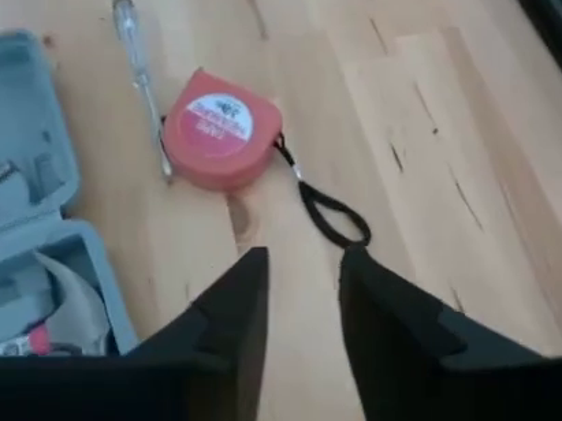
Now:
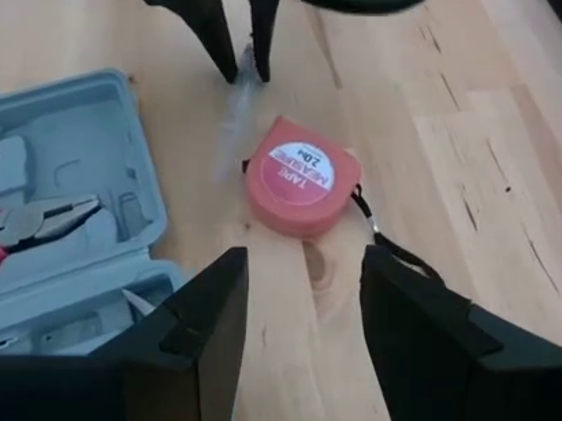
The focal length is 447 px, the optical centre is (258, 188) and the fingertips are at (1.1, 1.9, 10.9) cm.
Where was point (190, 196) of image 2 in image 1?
[110, 155]
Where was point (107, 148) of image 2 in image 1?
[20, 111]
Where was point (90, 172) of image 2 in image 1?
[5, 137]
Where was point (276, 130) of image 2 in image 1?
[195, 83]
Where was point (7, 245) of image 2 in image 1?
out of view
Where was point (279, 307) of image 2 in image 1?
[202, 261]
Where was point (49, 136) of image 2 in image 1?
out of view
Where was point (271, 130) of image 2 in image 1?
[189, 83]
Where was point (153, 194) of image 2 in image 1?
[67, 156]
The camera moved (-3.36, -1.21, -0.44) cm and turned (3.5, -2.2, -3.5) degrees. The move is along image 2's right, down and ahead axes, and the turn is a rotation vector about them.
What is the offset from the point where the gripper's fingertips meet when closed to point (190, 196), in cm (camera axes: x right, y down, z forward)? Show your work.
In image 1: (110, 155)
Lens distortion: small
Without the rotation = (110, 155) rotated by (-3.5, 2.2, 3.5) degrees = (131, 174)
Shift in x = 131 - 190 = -59 px
Pixels from centre = 131 - 258 = -127 px
Depth = (focal length × move right - pixels from centre × move ahead) / shift = (447 × (-3.36) - (-127) × (-0.44)) / (-59) = (-1501.92 - 55.88) / (-59) = -1557.8 / (-59) = 26.4 cm
Right of the camera = (x - centre x) × depth / focal length = (190 - 258) × 26.4 / 447 = -4.0 cm
Down from the camera = (y - centre y) × depth / focal length = (196 - 188) × 26.4 / 447 = 0.5 cm
Offset = (right, down, depth) - fingertips = (-4.0, 0.5, 26.4) - (1.1, 1.9, 10.9) = (-5.1, -1.4, 15.5) cm
Is that point where the fingertips would close? no
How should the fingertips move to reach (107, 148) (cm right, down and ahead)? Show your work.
In image 1: (20, 111)
Lens distortion: small
Without the rotation = (20, 111) rotated by (-3.5, 2.2, 3.5) degrees = (48, 127)
Shift in x = 48 - 107 = -59 px
Pixels from centre = 48 - 258 = -210 px
Depth = (focal length × move right - pixels from centre × move ahead) / shift = (447 × (-3.36) - (-210) × (-0.44)) / (-59) = (-1501.92 - 92.4) / (-59) = -1594.32 / (-59) = 27.0 cm
Right of the camera = (x - centre x) × depth / focal length = (107 - 258) × 27.0 / 447 = -9.1 cm
Down from the camera = (y - centre y) × depth / focal length = (148 - 188) × 27.0 / 447 = -2.4 cm
Offset = (right, down, depth) - fingertips = (-9.1, -2.4, 27.0) - (1.1, 1.9, 10.9) = (-10.2, -4.3, 16.1) cm
Is that point where the fingertips would close? no
